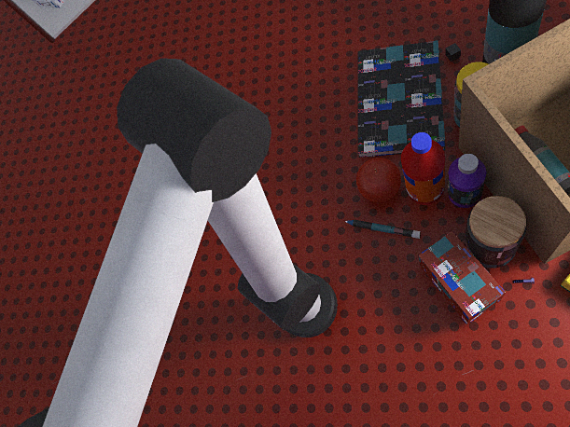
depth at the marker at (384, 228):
869 mm
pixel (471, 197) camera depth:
802 mm
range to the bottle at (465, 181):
762 mm
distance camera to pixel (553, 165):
778 mm
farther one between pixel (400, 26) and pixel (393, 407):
Pixel (400, 26)
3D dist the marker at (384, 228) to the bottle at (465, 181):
173 mm
